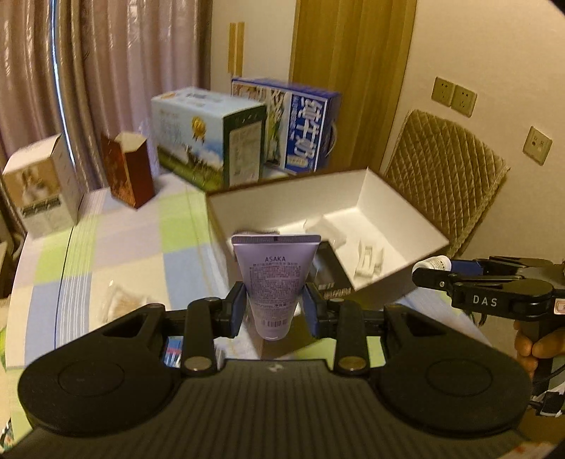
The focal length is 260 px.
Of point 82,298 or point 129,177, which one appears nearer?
point 82,298

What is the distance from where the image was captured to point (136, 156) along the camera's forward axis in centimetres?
47.3

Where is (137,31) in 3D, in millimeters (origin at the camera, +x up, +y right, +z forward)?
(924, -659, 871)

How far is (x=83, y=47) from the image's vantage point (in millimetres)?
785

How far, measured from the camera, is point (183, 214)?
54.0cm

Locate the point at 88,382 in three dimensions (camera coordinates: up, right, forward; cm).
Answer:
(-3.8, -4.5, 4.3)

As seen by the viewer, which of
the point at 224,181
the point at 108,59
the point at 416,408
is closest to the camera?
the point at 416,408

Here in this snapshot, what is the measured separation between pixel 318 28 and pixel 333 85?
193 mm

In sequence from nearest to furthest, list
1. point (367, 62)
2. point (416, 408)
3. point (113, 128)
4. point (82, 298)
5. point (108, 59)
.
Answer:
point (416, 408) < point (82, 298) < point (367, 62) < point (108, 59) < point (113, 128)

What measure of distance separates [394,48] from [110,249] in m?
1.037

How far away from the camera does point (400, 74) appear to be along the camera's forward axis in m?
0.797

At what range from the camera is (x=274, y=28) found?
0.617m

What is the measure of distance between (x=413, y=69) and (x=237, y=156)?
77.9cm

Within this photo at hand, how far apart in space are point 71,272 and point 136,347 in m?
0.480

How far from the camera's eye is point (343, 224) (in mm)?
552

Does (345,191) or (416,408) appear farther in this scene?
(345,191)

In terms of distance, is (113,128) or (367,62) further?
(113,128)

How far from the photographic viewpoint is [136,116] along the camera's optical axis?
3.808 feet

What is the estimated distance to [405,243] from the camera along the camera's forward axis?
47.8 cm

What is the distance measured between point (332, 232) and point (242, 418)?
0.500 meters

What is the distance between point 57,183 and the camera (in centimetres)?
39.5

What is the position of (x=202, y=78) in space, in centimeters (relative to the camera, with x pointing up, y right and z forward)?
(79.9, -39.9, 123.9)

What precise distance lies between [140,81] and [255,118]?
0.961 meters
